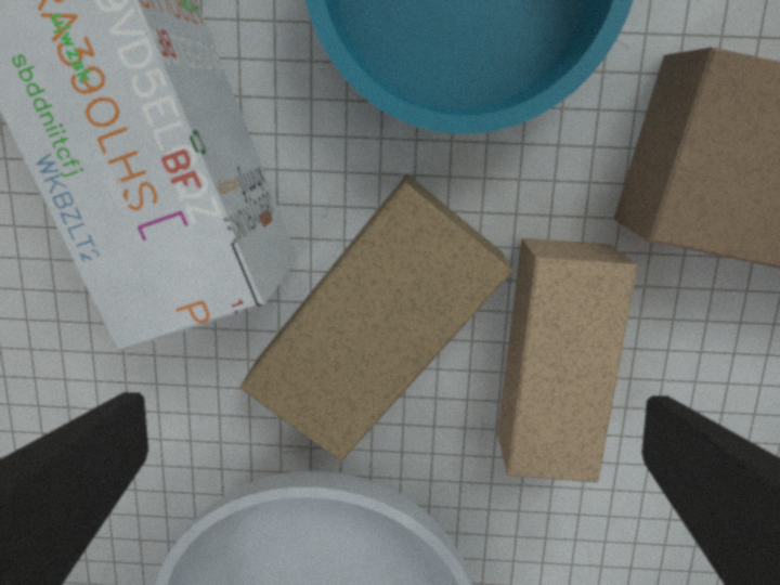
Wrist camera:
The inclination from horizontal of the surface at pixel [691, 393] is 0°.
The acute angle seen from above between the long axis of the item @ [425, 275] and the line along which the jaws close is 51°.
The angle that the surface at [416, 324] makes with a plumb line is 90°.
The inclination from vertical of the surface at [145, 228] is 90°.
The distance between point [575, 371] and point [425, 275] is 47mm.
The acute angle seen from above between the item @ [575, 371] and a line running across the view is 86°.
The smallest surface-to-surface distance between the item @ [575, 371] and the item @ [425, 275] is 5mm.
